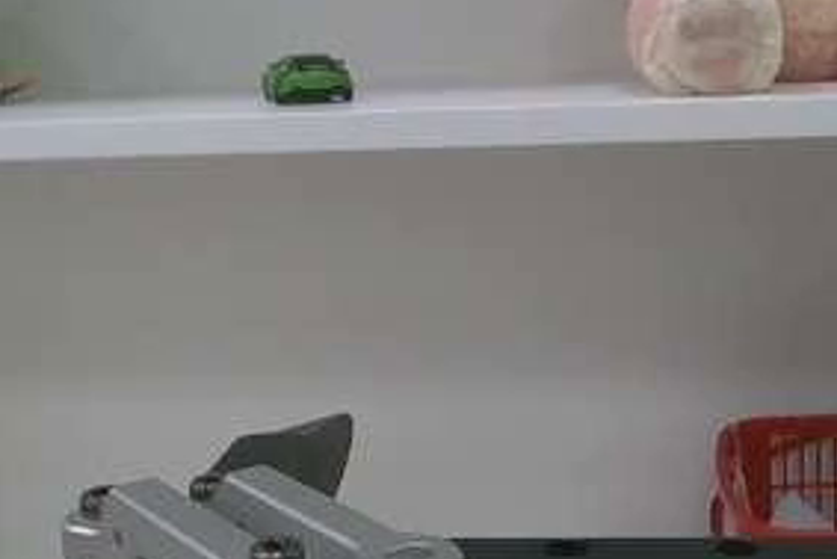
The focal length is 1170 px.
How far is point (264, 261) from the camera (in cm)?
78.4
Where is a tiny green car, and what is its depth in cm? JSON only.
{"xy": [297, 78], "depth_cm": 57.9}
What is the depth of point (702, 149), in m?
0.753
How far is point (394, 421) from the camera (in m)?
0.794
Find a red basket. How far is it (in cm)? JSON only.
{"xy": [835, 462], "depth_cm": 76.5}
